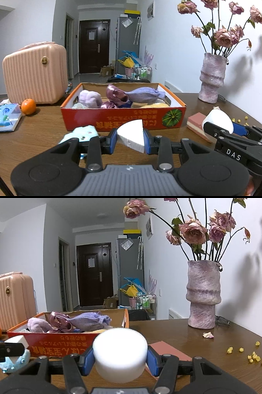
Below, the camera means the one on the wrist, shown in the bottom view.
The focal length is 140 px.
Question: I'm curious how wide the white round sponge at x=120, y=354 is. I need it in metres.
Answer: I'd say 0.05 metres.

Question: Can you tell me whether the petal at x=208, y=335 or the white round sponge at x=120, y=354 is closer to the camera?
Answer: Pretty sure it's the white round sponge.

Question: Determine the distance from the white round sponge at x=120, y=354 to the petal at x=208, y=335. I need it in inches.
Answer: 15 inches

